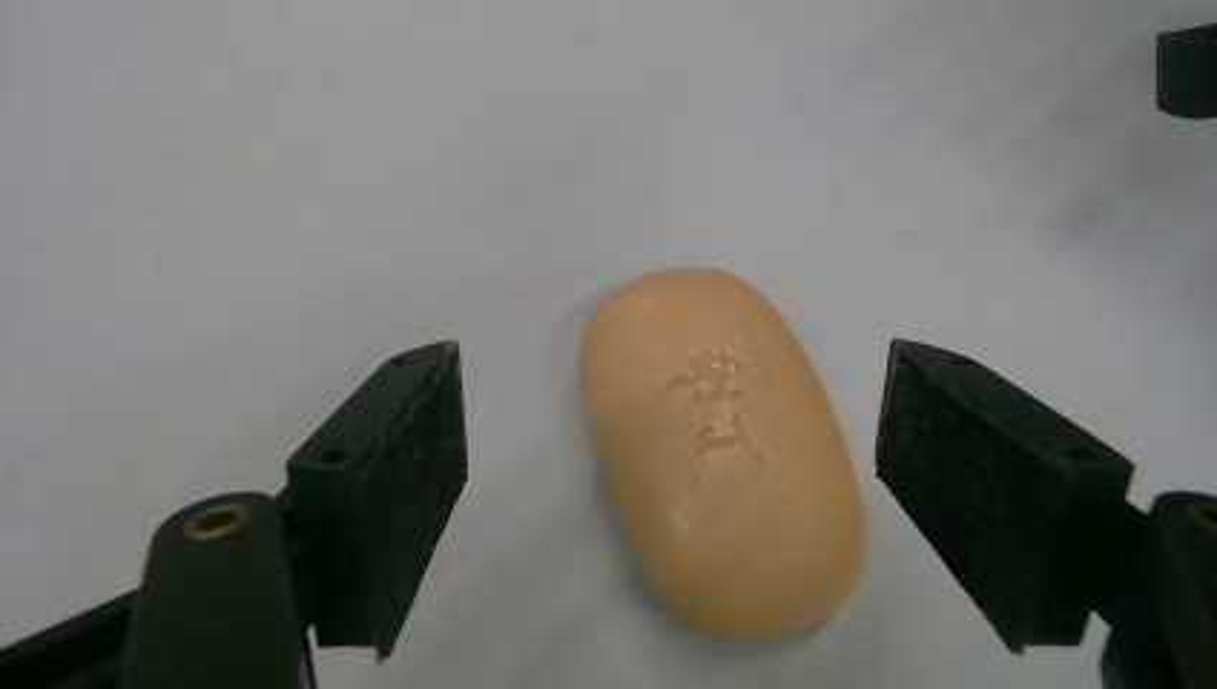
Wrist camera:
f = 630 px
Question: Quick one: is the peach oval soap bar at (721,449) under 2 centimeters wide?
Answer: No

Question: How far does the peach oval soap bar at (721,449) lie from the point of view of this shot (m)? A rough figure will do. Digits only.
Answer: 0.14

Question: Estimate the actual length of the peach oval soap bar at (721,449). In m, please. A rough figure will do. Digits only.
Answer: 0.09

